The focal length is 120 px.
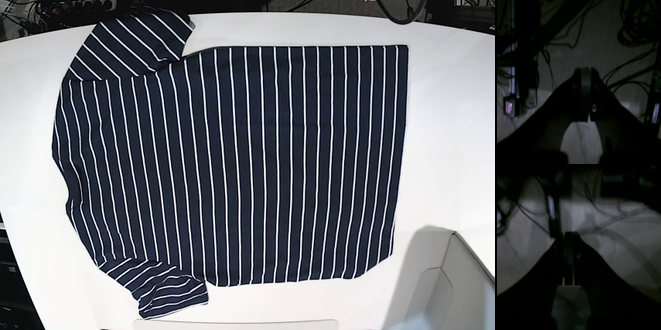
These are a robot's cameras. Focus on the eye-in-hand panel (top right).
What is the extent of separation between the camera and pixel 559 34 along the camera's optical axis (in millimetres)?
837

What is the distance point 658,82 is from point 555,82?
655 mm

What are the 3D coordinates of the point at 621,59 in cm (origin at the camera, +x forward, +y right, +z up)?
(74.2, 25.7, 14.0)

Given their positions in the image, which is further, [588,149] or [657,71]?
[588,149]

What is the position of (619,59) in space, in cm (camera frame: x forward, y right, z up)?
(74.4, 25.1, 13.4)

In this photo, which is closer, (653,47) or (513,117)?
(653,47)

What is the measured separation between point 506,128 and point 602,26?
3.791ft

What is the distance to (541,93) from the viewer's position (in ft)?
3.12

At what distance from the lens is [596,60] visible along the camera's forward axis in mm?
790

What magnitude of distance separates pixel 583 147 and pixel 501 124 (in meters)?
0.77

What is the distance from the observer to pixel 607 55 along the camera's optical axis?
76.3cm

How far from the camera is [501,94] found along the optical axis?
42.67 inches

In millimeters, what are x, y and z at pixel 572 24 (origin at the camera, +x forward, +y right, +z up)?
(799, -37, 368)

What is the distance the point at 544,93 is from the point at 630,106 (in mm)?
611

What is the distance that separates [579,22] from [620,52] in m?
0.32

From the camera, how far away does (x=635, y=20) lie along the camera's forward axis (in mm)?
682

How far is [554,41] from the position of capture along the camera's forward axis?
0.85m

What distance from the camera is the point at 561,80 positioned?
887 mm

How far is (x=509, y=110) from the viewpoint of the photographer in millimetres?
931

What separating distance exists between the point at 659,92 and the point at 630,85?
0.16m

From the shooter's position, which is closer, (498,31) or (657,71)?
(657,71)
